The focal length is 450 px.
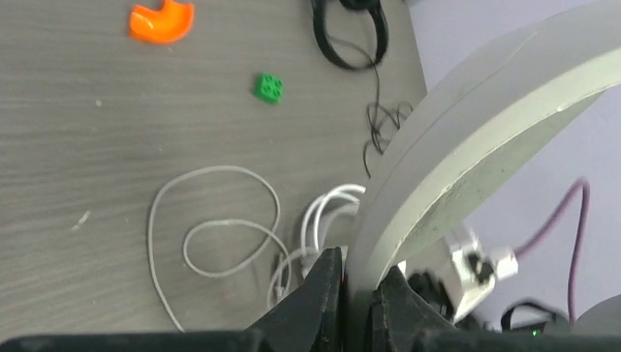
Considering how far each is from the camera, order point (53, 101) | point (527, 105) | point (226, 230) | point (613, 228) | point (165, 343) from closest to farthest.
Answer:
point (165, 343) < point (527, 105) < point (53, 101) < point (226, 230) < point (613, 228)

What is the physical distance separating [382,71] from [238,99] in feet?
1.095

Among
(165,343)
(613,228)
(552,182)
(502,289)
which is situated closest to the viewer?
(165,343)

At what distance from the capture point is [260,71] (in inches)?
25.40

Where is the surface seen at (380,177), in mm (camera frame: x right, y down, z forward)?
(17, 0, 108)

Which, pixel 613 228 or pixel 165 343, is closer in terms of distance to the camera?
pixel 165 343

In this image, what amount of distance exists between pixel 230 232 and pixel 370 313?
0.484 meters

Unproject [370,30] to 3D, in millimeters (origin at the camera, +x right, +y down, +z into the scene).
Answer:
(112, -265, 822)

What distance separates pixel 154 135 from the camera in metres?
0.528

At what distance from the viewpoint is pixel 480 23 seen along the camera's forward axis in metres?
0.851

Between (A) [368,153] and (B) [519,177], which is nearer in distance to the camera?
(A) [368,153]

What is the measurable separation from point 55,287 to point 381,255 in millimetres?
431

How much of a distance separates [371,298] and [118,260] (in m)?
0.435

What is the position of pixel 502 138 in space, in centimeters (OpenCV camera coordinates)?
(3.7, -0.7, 8.4)

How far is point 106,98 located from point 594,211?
0.762 metres

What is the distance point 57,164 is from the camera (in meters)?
0.460

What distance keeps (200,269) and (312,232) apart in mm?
174

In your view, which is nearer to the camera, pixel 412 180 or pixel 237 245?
pixel 412 180

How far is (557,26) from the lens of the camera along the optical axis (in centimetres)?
8.8

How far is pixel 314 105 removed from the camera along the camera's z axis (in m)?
0.701

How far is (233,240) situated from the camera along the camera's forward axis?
0.565 metres

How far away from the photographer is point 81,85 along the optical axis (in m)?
0.490

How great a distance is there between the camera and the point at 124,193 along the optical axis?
19.49 inches
